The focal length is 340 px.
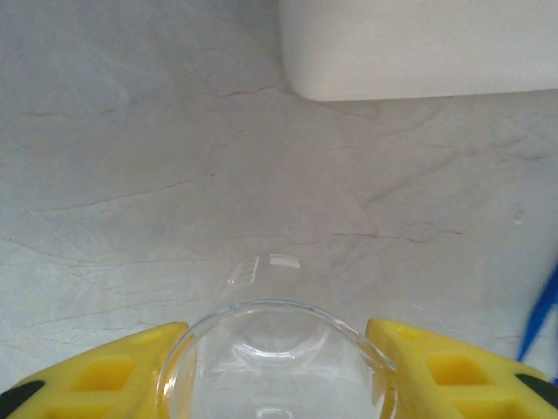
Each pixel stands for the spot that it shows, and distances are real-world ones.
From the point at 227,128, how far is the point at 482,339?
7.53 inches

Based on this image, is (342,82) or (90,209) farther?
(90,209)

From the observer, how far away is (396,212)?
0.20 meters

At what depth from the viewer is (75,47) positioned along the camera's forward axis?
0.19 metres

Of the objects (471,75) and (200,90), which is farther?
(200,90)

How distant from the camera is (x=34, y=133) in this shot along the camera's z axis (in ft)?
0.61

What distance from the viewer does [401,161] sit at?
0.20 metres

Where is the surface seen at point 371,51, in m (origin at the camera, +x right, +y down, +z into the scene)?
(0.037, -0.061, 0.130)

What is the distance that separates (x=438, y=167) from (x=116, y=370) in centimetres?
19.1

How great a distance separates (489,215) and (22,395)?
0.22 m

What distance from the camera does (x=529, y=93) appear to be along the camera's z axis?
204mm

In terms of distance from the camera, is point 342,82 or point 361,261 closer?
point 342,82

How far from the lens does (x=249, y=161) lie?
0.19 metres

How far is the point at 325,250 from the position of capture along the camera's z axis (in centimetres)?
19.4

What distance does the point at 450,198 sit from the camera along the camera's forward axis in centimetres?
19.9

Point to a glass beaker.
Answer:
(279,371)

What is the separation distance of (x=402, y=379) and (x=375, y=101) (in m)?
0.17

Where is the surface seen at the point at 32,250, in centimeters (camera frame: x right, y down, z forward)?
(-13.2, 2.2, 18.5)
